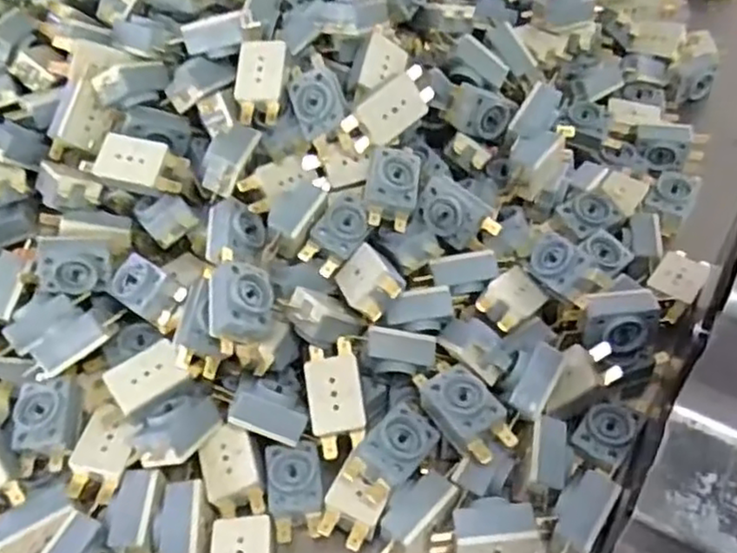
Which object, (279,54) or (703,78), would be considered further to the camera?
(703,78)

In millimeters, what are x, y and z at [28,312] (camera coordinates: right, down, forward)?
(-185, 20, 377)

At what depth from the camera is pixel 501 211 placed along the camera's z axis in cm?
41.2

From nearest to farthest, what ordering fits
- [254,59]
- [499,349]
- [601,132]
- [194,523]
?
[194,523] < [499,349] < [254,59] < [601,132]

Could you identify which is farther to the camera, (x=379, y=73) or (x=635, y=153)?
(x=635, y=153)

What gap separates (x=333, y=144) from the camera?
406 millimetres

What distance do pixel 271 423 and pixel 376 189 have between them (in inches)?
5.43

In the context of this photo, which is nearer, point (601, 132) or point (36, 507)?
point (36, 507)

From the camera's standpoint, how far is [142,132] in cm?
41.0

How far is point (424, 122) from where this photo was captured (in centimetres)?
44.8

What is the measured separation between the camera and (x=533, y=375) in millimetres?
345

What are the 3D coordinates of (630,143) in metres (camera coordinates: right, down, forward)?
(0.187, -0.095, 0.497)

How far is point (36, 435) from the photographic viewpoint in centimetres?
33.9

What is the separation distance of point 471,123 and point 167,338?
0.22m

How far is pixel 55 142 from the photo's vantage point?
407mm

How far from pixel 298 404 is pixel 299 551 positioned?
0.07 m

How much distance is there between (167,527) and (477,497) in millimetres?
145

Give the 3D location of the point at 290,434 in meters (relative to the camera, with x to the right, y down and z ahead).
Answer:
(-0.039, 0.079, 0.346)

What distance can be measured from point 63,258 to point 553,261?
10.47 inches

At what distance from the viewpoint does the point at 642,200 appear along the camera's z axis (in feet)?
1.49

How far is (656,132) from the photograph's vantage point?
49.6 cm

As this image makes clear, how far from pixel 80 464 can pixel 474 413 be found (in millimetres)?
192

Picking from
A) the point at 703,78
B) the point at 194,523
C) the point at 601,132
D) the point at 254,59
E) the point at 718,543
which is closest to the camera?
the point at 718,543
